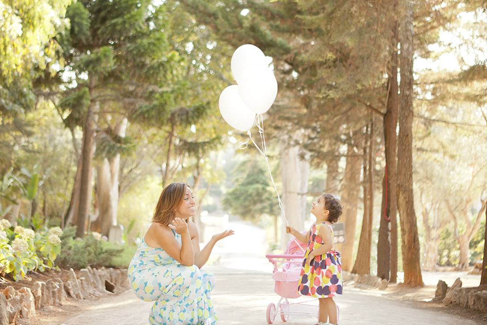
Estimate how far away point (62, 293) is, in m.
6.93
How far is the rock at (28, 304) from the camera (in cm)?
566.0
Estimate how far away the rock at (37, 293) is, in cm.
618.8
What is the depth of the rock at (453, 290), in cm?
823.4
